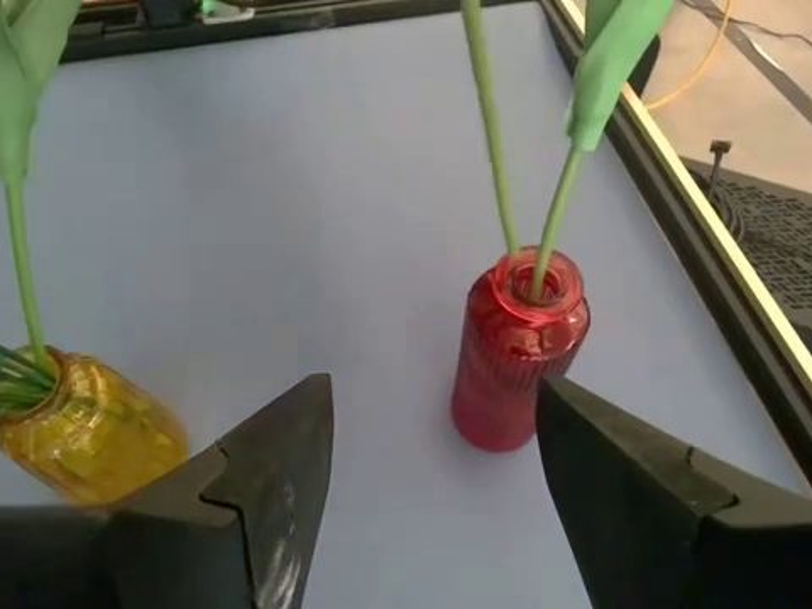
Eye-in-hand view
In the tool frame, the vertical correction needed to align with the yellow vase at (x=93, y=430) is 7.5 cm down.
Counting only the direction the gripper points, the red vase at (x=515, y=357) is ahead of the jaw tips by 10.8 cm.
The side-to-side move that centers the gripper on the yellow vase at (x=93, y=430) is 13.5 cm to the left.
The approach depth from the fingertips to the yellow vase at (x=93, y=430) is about 10.4 cm.
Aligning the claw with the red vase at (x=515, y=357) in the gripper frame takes 4.3 cm to the right and 4.2 cm down.
